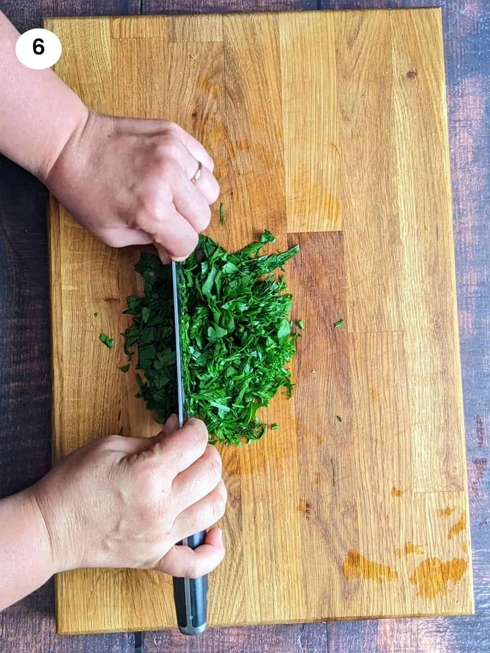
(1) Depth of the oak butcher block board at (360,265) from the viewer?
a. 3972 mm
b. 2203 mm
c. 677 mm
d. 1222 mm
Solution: c.
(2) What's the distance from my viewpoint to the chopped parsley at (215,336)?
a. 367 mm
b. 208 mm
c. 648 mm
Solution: c.
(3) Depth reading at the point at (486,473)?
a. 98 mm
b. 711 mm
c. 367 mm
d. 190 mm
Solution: b.
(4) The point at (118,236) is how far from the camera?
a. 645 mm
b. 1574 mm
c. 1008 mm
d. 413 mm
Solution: a.
